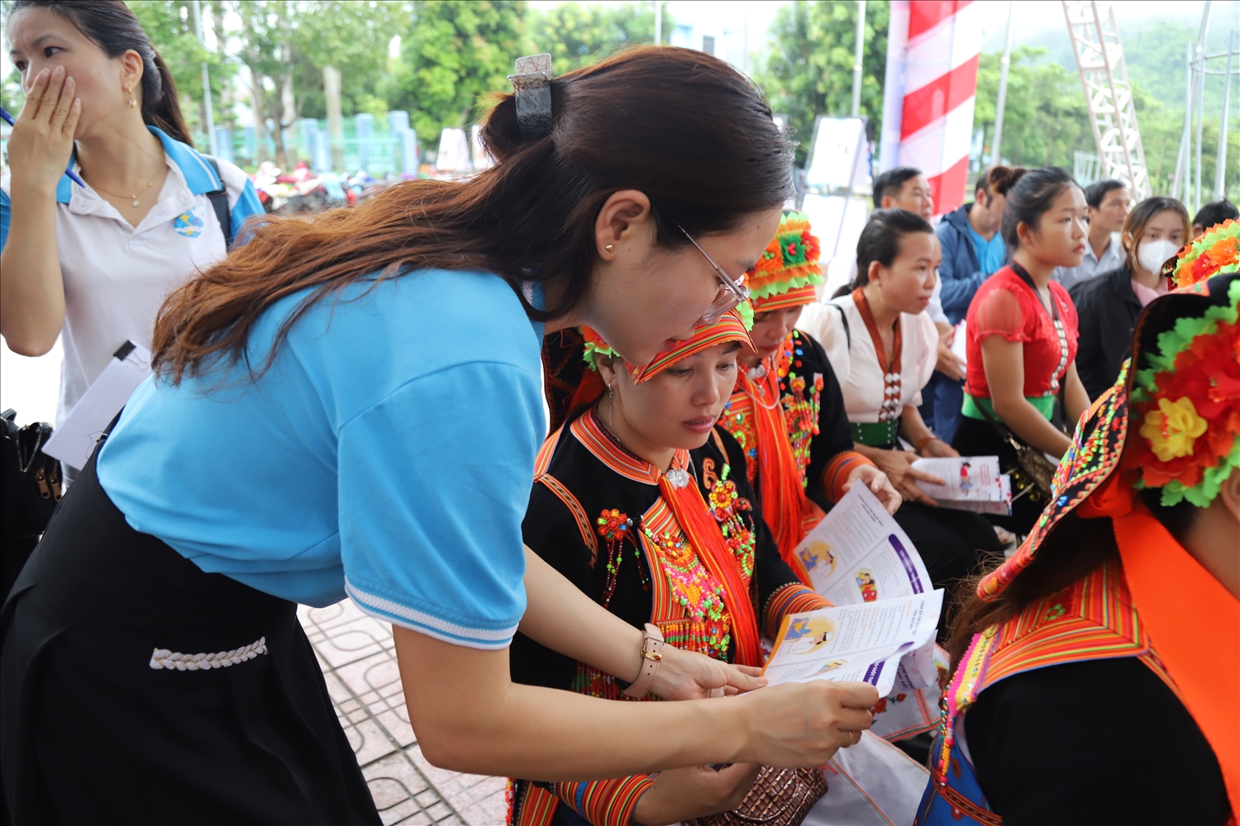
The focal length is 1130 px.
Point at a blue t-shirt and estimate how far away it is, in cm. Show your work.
Position in the image: (355, 456)
Edges: (102, 481), (545, 429)
Apparent size = sqrt((545 - 102)**2 + (481 - 429)**2) = 446 px
Actual size ~ 36.2 cm
Depth = focal length * actual size / apparent size = 1130 * 36.2 / 446 = 91.7 cm
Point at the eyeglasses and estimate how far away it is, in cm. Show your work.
Position in the image: (724, 291)
Edges: (674, 222), (728, 310)
Apparent size = sqrt((728 - 674)**2 + (310 - 222)**2) = 103 px
Actual size ~ 10.2 cm
Depth = focal length * actual size / apparent size = 1130 * 10.2 / 103 = 111.9 cm
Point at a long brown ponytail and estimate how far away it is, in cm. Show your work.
Position in the image: (510, 201)
Edges: (158, 325), (768, 111)
Apparent size = sqrt((768 - 158)**2 + (325 - 111)**2) = 646 px
Actual size ~ 58.5 cm
Depth = focal length * actual size / apparent size = 1130 * 58.5 / 646 = 102.3 cm
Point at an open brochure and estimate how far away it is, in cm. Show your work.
Position in the image: (860, 644)
Edges: (770, 657), (934, 635)
Apparent size = sqrt((934 - 770)**2 + (657 - 635)**2) = 165 px
Actual size ~ 19.4 cm
Depth = focal length * actual size / apparent size = 1130 * 19.4 / 165 = 132.9 cm
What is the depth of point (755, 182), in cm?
105.0
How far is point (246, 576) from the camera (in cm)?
103.3
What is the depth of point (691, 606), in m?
1.478
